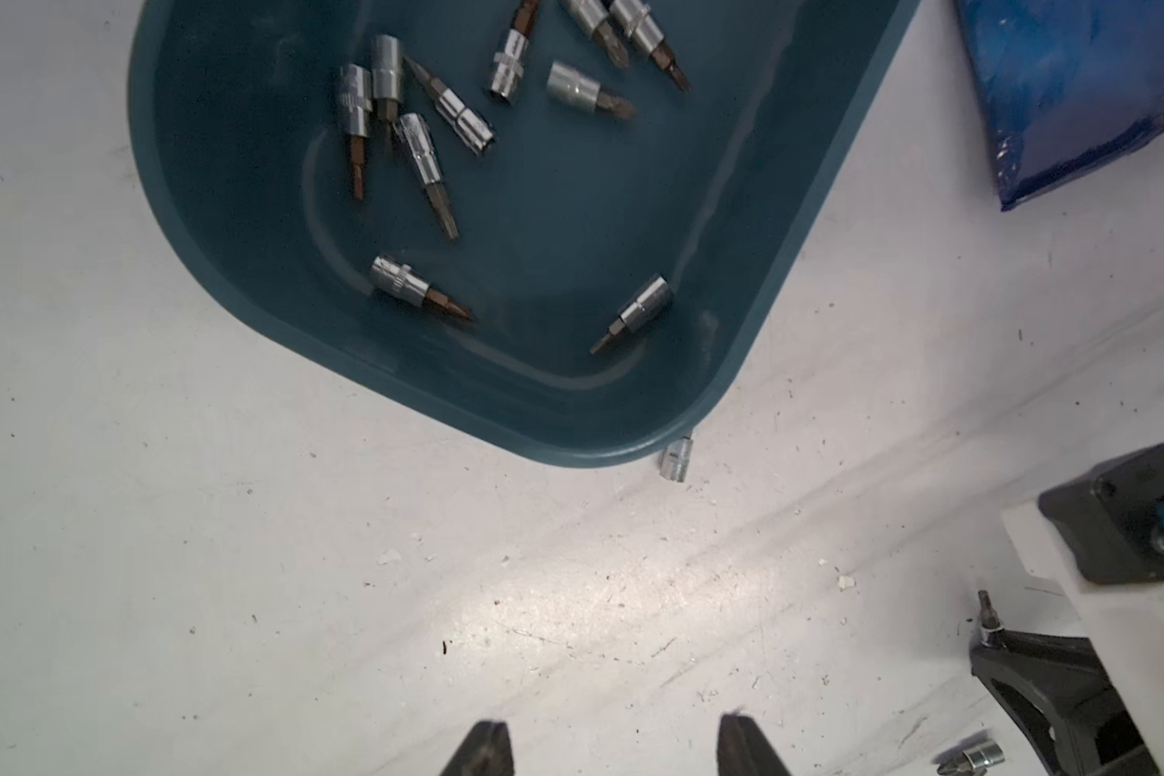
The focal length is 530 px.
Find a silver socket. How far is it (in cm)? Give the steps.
Location: (394, 276)
Endpoints: (371, 267), (426, 292)
Apparent size = √((426 − 371)² + (292 − 267)²) = 60 px
True size ≈ 2.0 cm
Distance from the camera = focal length × true size / apparent size = 530 × 2.0 / 60 = 17.7 cm
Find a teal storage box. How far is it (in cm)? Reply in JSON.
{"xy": [592, 201], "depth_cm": 19.6}
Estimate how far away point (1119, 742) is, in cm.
17.8
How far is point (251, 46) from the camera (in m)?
0.15
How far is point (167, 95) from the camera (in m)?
0.12
